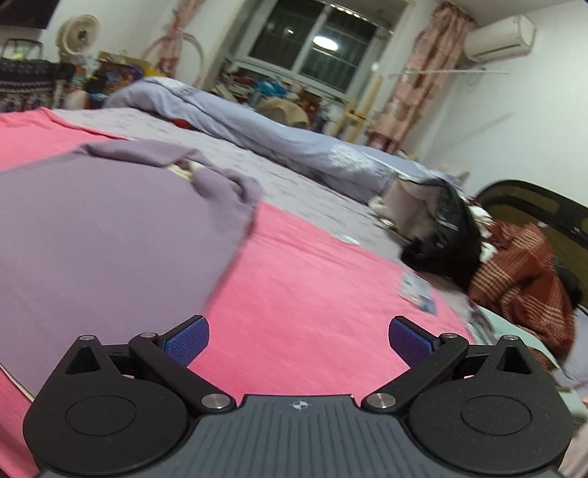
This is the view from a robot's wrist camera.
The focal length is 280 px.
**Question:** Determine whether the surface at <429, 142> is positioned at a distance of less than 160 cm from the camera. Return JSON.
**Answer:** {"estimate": false}

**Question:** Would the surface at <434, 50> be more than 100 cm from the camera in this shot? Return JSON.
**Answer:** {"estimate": true}

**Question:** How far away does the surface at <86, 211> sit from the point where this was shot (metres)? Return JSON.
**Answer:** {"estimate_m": 0.256}

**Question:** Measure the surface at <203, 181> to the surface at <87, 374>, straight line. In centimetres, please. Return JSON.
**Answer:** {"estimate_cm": 44.0}

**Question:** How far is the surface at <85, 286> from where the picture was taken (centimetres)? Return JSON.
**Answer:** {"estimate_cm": 18.2}

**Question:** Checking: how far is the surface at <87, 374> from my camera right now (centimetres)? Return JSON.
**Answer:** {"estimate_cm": 5.4}

